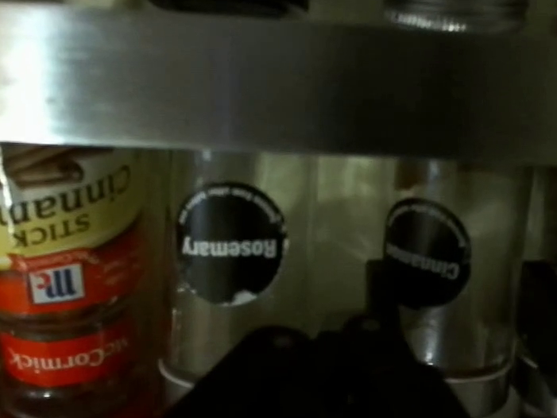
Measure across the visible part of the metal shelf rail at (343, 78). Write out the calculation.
Physical size ≈ 2.3 cm
Edge pixels: (339, 153), (346, 25)
Size in the image = √((346 - 339)² + (153 - 25)²) = 128 px
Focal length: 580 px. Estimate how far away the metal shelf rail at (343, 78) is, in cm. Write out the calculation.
Distance = focal length × physical size / size in the image = 580 × 2.3 / 128 = 10.4 cm
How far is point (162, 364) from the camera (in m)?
0.161
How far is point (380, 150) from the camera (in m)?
0.113
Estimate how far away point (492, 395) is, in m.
0.172
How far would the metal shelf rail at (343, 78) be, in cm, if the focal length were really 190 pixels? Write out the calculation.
Distance = focal length × physical size / size in the image = 190 × 2.3 / 128 = 3.4 cm
